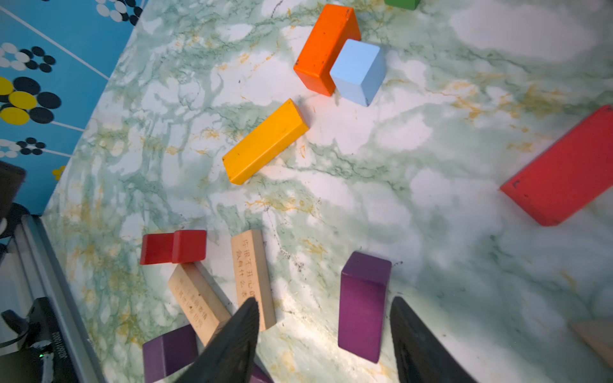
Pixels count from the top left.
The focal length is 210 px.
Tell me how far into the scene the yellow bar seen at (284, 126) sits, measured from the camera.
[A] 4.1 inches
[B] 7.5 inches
B

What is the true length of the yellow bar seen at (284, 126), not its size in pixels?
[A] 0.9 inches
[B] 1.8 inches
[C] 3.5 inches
C

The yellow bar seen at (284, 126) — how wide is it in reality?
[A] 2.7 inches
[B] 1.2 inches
B

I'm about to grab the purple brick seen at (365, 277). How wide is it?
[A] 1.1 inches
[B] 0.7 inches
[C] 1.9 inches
A

